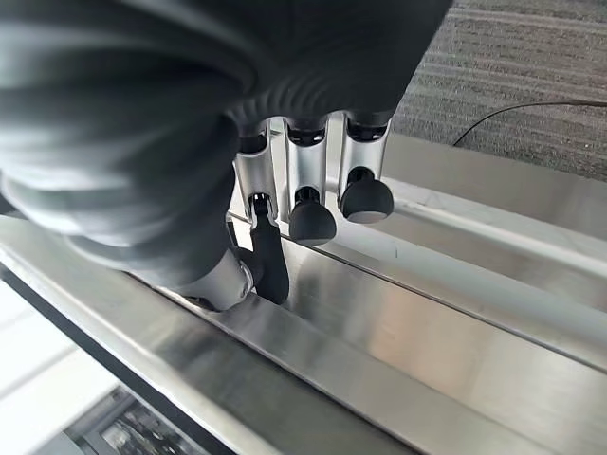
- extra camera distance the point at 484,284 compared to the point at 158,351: 2.3cm
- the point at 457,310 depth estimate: 12.8cm
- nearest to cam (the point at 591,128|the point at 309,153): the point at 309,153
